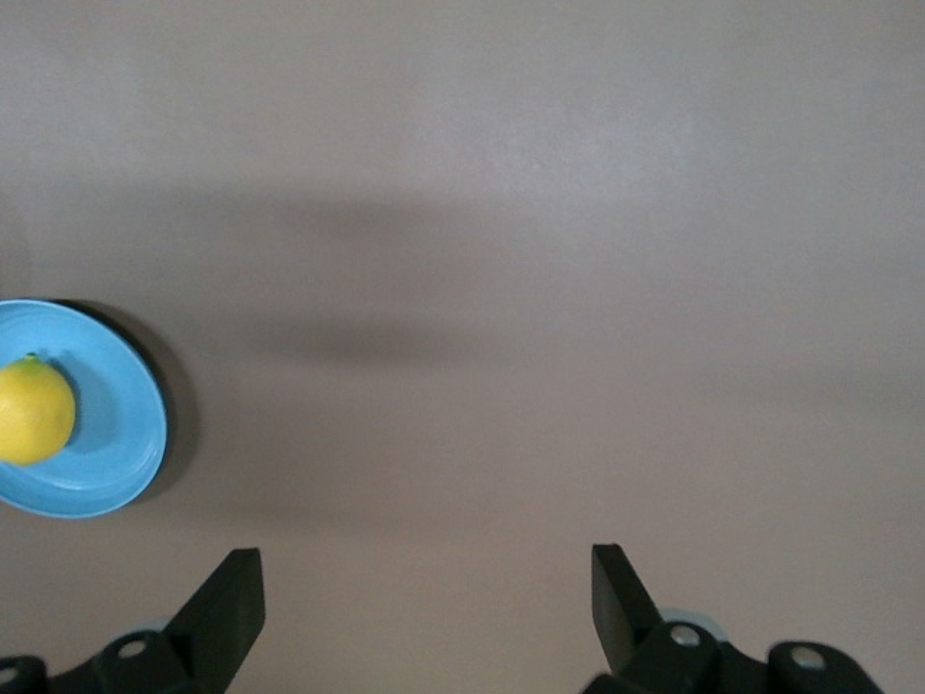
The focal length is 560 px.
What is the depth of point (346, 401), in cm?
48.7
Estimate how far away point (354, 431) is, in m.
0.495
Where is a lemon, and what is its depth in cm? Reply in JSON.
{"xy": [32, 409], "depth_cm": 43.7}
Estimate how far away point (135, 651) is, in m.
0.101
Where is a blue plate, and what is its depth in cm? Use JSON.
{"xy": [122, 433], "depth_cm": 49.1}
